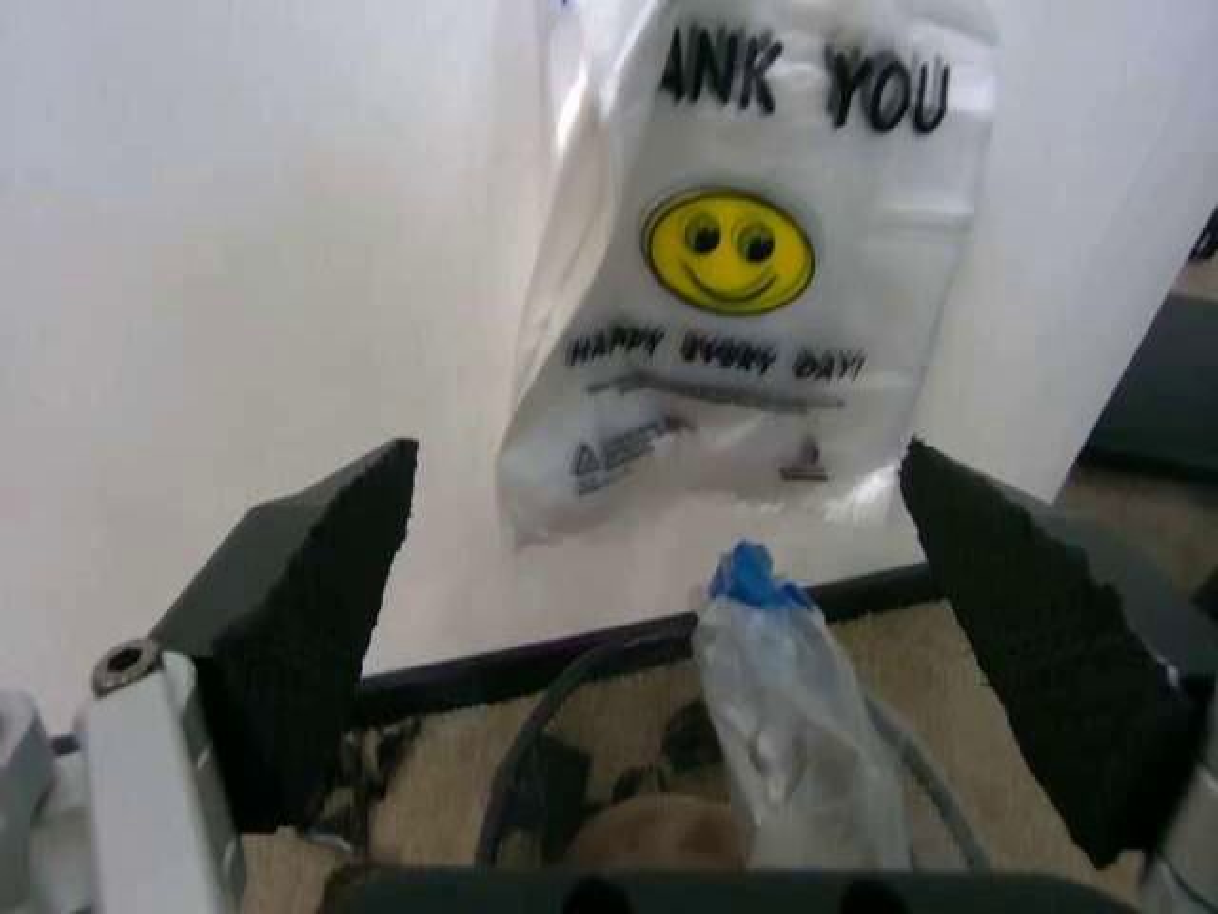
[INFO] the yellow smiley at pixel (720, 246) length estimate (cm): 11.1
